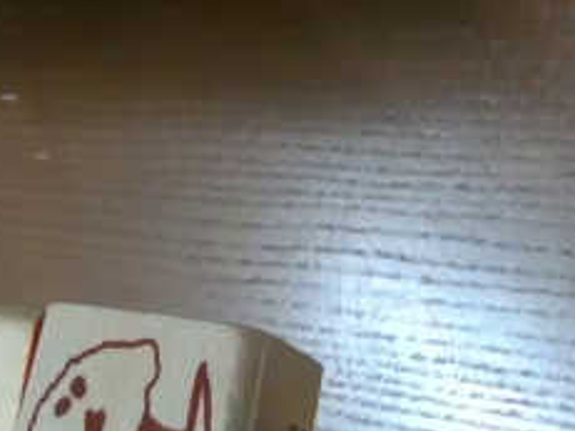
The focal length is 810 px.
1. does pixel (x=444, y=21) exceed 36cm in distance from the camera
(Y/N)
N
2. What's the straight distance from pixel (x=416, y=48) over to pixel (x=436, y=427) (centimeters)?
9.3cm
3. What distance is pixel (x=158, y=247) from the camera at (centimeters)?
21.4cm
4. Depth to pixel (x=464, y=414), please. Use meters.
0.198m
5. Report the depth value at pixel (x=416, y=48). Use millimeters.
175mm
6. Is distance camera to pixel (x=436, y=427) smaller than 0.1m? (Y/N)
N
